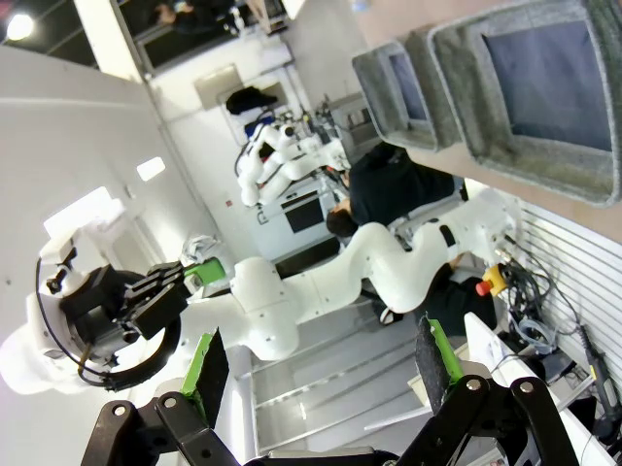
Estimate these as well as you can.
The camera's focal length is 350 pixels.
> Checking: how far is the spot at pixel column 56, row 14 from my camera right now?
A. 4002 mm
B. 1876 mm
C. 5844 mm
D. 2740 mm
A
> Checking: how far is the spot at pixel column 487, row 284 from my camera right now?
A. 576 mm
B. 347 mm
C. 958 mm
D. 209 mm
C
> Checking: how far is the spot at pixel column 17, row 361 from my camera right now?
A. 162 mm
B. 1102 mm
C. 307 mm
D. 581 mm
C
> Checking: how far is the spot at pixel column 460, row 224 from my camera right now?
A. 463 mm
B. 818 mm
B
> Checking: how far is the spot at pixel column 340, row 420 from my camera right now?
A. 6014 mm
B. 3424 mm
B
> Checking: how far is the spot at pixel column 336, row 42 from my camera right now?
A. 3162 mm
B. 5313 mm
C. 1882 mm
A
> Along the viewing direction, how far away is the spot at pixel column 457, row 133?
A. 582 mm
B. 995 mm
A
